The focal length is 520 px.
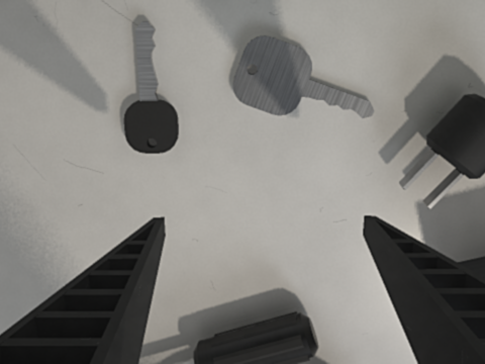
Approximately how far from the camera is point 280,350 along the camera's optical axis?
0.221 meters

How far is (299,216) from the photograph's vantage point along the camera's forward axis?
0.223 metres

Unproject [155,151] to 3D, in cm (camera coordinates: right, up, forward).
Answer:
(-3.6, 1.3, 21.1)

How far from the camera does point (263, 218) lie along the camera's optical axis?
22.3cm

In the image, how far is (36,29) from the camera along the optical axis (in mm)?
199

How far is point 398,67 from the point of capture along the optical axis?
0.660ft

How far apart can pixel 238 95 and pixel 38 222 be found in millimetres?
106

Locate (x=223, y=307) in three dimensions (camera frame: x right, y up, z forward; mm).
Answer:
(-9, -58, 239)

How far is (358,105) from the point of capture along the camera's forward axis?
0.204 m

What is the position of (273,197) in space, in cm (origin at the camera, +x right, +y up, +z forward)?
(1.3, -0.7, 22.0)

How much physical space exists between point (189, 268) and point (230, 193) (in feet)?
0.133

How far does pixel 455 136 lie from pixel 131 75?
123 mm

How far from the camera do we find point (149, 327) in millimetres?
243

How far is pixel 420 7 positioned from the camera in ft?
0.636

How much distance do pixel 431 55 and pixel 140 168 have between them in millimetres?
123

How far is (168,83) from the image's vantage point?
0.205m

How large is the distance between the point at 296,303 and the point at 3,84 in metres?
0.157
